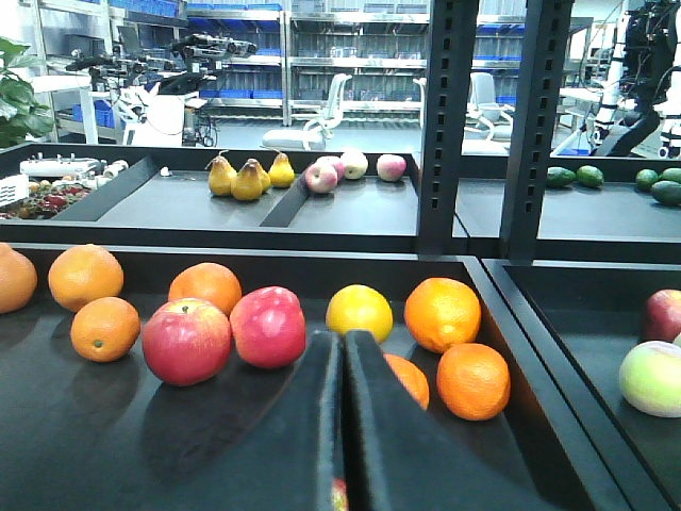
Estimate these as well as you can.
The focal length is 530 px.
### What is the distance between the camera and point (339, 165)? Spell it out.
One hundred forty-six centimetres

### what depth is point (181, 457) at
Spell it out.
Forty-nine centimetres

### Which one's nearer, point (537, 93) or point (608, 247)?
Point (537, 93)

